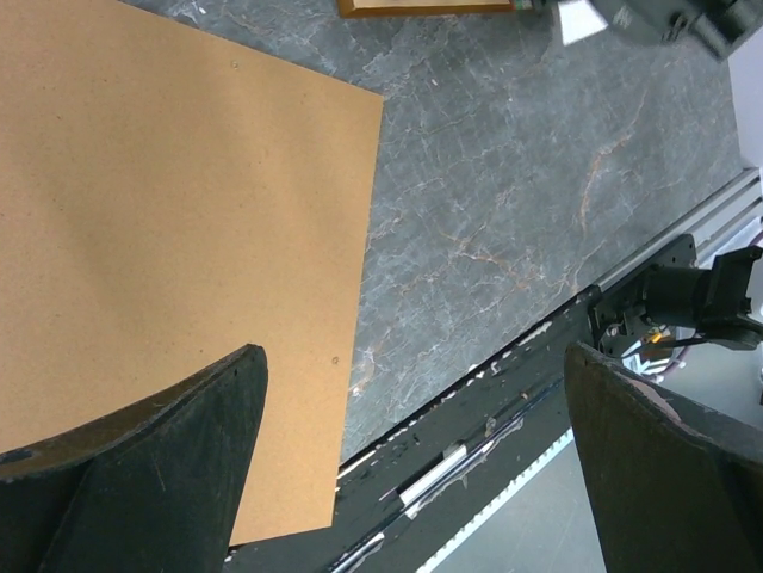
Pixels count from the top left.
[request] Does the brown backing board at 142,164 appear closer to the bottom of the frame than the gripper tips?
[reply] no
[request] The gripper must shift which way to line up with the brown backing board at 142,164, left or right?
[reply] left
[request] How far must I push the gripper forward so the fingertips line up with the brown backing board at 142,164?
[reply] ~148 mm
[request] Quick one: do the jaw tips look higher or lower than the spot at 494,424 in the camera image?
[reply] higher
